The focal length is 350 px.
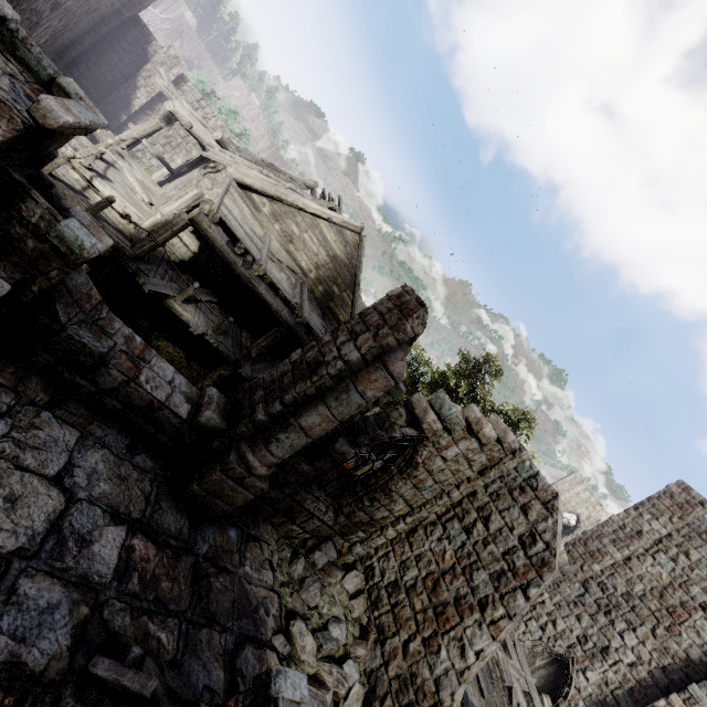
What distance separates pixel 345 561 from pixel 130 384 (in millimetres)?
7240

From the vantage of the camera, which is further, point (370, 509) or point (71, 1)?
point (71, 1)

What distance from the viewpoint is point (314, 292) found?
14727 mm

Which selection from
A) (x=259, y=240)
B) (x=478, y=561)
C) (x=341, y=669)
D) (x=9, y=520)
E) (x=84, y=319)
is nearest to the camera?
(x=9, y=520)

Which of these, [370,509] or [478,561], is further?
[370,509]

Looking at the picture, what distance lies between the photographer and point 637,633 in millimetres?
12844

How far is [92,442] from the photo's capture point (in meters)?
5.31

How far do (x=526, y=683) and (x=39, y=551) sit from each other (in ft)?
54.1

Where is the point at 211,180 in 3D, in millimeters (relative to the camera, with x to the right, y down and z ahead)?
(-4477, -5452, 11148)

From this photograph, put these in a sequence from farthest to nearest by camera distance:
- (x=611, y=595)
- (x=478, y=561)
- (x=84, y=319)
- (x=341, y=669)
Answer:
(x=611, y=595)
(x=478, y=561)
(x=341, y=669)
(x=84, y=319)

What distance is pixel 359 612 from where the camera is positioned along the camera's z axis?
8.09m

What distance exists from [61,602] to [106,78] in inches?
1136

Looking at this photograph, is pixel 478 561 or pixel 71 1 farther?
pixel 71 1

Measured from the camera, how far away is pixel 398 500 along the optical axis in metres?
9.05

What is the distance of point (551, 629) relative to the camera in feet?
46.2

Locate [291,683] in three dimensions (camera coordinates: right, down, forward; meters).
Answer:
(-0.56, 2.98, 3.20)

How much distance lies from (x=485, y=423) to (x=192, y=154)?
78.6 feet

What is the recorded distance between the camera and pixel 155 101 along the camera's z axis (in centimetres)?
2309

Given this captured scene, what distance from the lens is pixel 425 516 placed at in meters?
9.34

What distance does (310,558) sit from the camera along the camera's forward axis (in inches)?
327

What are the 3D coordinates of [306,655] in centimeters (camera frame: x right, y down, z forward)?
(-86, 555, 649)

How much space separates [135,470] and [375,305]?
198 inches

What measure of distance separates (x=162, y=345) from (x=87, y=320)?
24.5 feet
